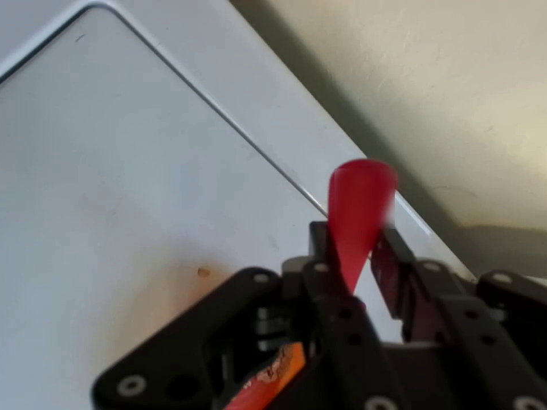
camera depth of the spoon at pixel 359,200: 15.5 cm
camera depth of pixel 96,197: 27.3 cm
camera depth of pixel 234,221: 33.1 cm
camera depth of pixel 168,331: 9.8 cm
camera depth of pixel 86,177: 27.1 cm
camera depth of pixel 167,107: 31.2 cm
